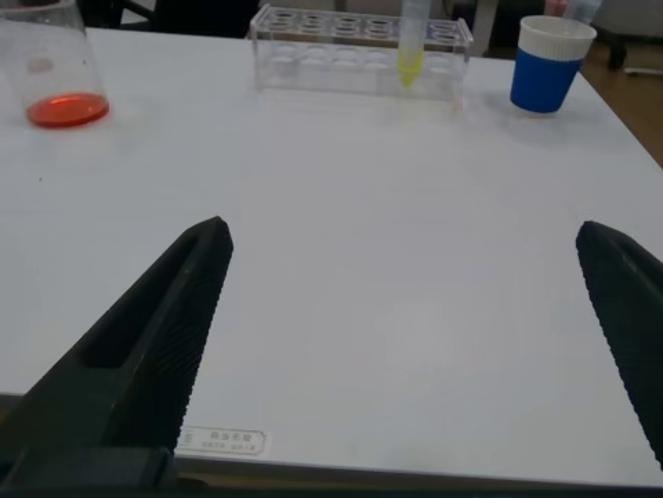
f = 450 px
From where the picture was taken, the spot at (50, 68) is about 41.4 centimetres away.
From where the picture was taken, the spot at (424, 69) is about 51.0 centimetres away.
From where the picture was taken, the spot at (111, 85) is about 53.3 centimetres away.
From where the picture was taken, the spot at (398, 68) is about 50.0 centimetres away.
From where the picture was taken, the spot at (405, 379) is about 25.0 centimetres away.
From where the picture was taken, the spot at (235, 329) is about 27.6 centimetres away.
